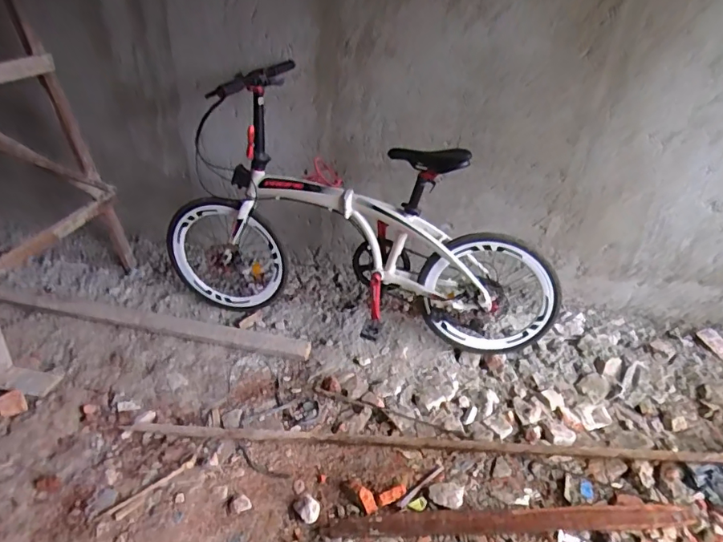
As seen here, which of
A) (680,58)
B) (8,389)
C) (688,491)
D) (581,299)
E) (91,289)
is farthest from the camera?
(91,289)

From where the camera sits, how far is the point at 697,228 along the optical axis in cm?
182.6

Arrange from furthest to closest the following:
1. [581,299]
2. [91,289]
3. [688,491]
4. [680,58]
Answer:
[91,289]
[581,299]
[680,58]
[688,491]

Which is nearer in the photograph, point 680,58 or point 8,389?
point 680,58

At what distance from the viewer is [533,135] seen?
5.878ft

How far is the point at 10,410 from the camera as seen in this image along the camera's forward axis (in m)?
1.740

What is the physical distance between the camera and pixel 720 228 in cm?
181.4

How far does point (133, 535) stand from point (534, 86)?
1.889 metres

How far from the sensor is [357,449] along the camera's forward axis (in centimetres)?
157.4

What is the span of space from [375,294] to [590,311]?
3.116 ft

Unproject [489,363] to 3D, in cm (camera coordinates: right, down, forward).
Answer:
(49.1, 35.7, 189.9)

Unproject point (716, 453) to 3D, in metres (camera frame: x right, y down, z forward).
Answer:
(1.080, 0.554, 1.485)

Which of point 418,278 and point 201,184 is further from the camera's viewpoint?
point 201,184

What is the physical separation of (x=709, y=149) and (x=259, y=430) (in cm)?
179.4

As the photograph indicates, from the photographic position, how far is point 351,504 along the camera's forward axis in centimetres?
143.5

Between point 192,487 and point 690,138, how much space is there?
6.465 ft

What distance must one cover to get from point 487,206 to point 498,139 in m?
0.263

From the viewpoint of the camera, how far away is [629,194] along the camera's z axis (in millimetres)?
1806

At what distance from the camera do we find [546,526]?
1339mm

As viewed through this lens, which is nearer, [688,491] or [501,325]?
[688,491]

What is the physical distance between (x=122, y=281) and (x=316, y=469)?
1.355 m

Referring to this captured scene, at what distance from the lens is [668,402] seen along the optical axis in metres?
1.751

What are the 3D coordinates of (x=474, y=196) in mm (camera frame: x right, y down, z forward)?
(451, -294, 1964)
